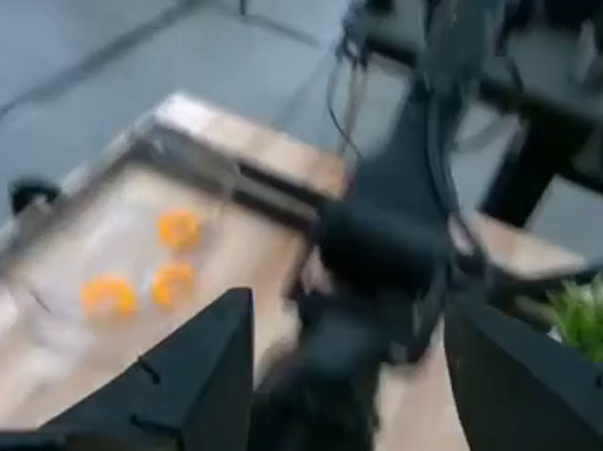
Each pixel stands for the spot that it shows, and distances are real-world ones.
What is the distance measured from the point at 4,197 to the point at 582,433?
1959 millimetres

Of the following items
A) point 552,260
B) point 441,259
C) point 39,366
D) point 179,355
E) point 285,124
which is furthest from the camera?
point 285,124

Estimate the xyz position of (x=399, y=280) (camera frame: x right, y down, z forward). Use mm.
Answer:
(52, 29, 313)

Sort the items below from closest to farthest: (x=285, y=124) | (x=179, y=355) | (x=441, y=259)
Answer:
(x=179, y=355) → (x=441, y=259) → (x=285, y=124)

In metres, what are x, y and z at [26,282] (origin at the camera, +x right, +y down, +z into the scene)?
(-0.299, 0.062, 0.642)

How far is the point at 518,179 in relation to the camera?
3.178ft

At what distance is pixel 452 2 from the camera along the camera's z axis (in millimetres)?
370

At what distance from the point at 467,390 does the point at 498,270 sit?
709 millimetres

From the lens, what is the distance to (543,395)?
70 mm

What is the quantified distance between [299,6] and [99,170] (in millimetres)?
2621

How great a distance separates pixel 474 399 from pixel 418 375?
0.58 metres

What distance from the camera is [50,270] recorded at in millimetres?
661

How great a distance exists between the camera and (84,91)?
7.366 feet

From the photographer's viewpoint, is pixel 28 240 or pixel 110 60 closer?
pixel 28 240

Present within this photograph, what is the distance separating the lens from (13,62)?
2291mm

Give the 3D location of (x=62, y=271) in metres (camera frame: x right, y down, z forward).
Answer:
(-0.267, 0.052, 0.662)

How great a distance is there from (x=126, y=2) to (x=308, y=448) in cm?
292.1

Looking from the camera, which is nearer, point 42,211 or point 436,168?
point 436,168

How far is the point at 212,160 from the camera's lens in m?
0.82

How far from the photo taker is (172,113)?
0.88 metres

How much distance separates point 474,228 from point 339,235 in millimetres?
566

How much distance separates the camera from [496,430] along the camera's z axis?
0.272 ft

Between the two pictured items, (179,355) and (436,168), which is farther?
(436,168)
